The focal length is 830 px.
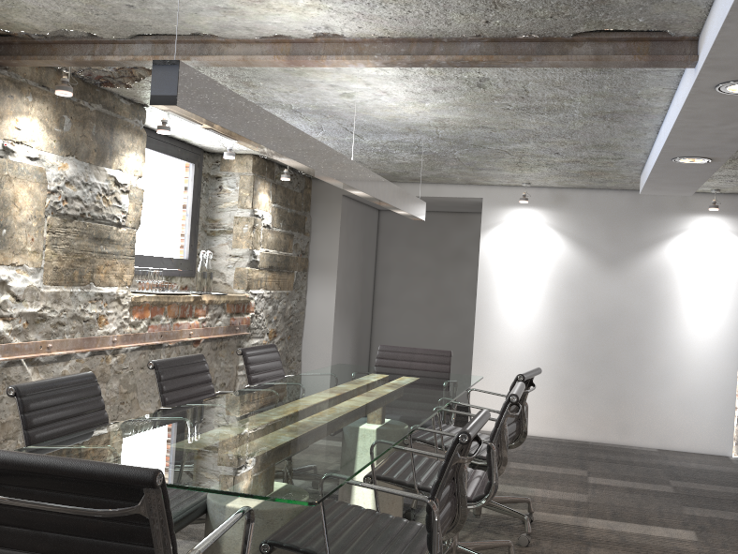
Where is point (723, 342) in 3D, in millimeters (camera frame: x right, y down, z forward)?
(2910, 538, 6742)

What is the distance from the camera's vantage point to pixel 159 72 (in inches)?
81.0

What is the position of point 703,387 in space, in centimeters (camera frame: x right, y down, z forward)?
(276, 91, 677)

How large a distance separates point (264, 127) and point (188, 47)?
1.00 meters

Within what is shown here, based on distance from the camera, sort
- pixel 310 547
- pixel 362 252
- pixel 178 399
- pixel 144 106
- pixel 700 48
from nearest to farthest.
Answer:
1. pixel 310 547
2. pixel 700 48
3. pixel 178 399
4. pixel 144 106
5. pixel 362 252

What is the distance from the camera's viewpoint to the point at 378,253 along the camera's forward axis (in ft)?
29.3

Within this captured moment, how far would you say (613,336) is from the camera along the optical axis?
697cm

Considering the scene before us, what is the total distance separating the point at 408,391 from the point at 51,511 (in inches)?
99.1

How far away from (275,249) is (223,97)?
4599mm

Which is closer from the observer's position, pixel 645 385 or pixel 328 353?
pixel 645 385

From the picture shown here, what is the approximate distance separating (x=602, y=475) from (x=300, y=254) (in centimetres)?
323

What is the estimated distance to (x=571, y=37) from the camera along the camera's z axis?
295 centimetres

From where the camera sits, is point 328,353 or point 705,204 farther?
point 328,353

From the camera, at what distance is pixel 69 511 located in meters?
1.66

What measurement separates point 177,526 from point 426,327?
6.37 metres

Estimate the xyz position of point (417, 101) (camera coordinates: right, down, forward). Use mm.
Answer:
(243, -882, 4174)

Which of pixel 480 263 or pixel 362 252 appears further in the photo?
pixel 362 252

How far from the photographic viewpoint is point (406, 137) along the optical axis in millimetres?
5192

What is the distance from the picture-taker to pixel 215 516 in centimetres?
269

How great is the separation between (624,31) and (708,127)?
964 millimetres

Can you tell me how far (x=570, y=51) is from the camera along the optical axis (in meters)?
2.98

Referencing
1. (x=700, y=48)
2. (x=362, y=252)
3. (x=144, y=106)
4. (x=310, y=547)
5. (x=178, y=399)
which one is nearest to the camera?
(x=310, y=547)

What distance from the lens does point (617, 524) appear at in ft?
14.7
